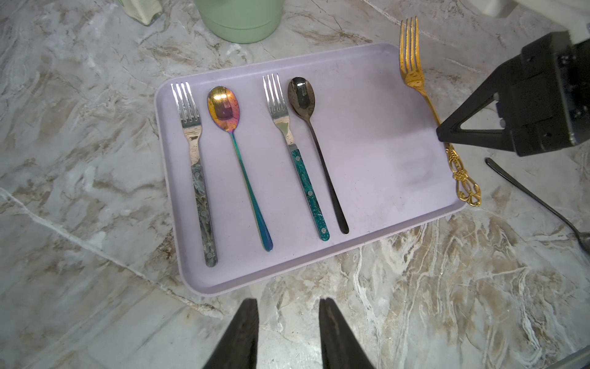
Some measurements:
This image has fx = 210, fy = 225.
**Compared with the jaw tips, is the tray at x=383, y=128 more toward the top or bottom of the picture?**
top

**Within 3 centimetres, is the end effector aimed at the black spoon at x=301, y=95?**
no

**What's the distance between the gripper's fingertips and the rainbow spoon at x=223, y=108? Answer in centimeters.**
24.1 centimetres

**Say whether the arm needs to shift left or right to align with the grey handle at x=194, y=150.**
left

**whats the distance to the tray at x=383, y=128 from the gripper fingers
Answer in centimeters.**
28.1 centimetres

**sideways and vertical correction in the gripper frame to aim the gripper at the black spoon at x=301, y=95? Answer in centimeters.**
1.3 centimetres right / 6.7 centimetres up

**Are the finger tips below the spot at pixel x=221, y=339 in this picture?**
no

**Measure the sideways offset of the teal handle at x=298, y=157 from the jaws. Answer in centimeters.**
0.8 centimetres right

